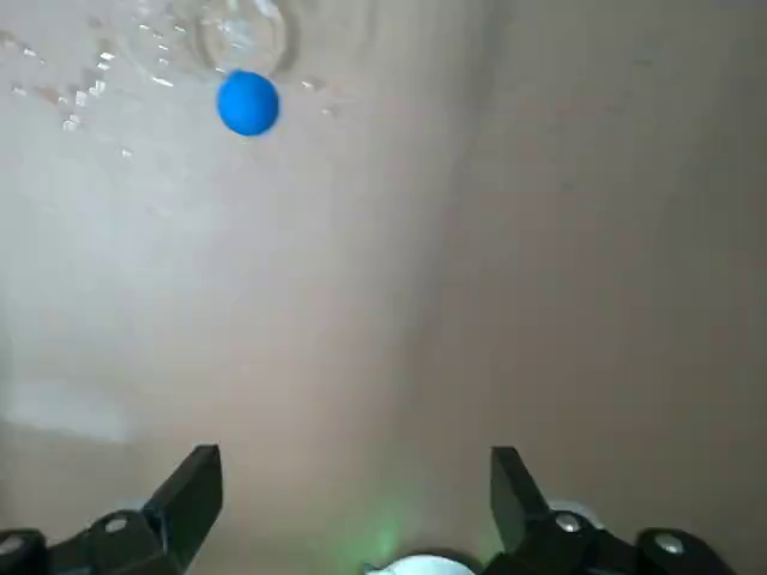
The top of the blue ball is 7.8 inches above the work surface.
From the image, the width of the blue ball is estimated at 1.3 inches.
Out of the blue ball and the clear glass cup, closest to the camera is the blue ball.
